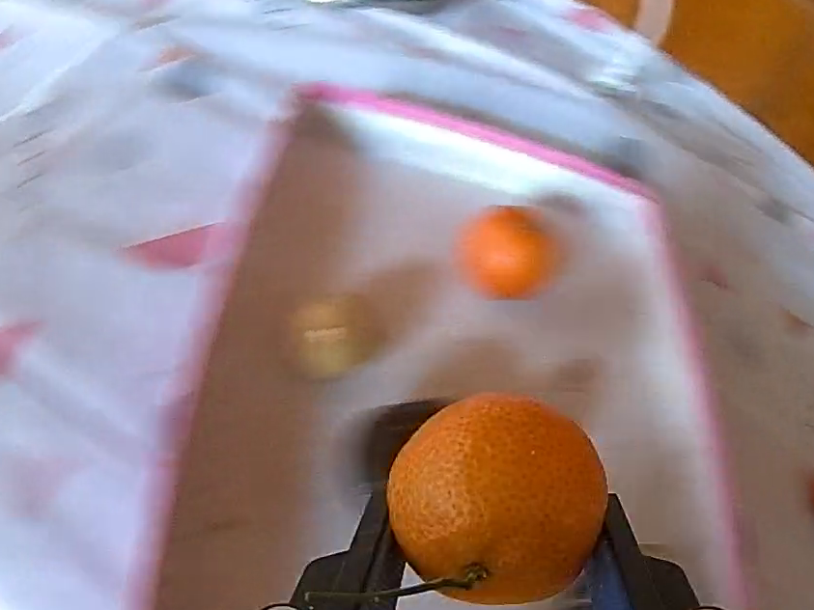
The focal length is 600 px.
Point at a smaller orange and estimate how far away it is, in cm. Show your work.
Pixel: (507, 252)
Edges: (478, 217), (538, 293)
Size in the image = sqrt((538 - 478)**2 + (293 - 217)**2) = 97 px
True size ~ 4.0 cm
Depth = focal length * true size / size in the image = 600 * 4.0 / 97 = 24.7 cm
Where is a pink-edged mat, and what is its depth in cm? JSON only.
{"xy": [676, 298], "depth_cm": 26.8}
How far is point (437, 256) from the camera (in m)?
0.257
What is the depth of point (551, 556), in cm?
9.5
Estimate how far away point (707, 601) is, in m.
0.196
